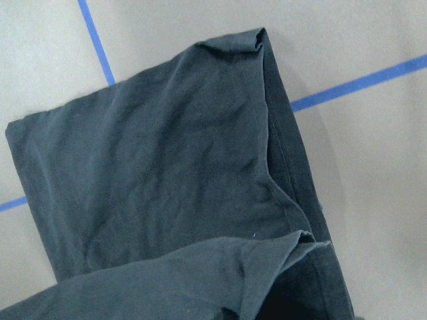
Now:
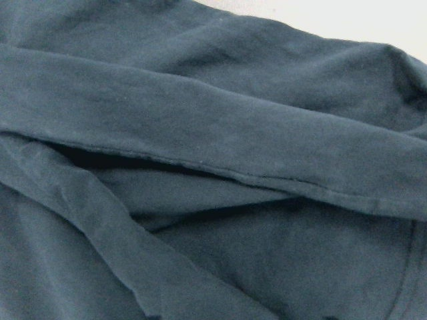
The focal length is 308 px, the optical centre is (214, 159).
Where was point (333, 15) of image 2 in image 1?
out of view
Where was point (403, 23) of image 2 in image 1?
out of view
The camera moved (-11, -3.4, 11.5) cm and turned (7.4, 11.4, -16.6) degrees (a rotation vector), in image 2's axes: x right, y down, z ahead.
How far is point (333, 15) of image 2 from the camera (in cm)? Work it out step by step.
Match in image 1: out of view, so can't triangulate
Depth by eye: about 19.3 cm
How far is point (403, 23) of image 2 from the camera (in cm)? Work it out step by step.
Match in image 1: out of view, so can't triangulate
Depth by eye: about 18.6 cm
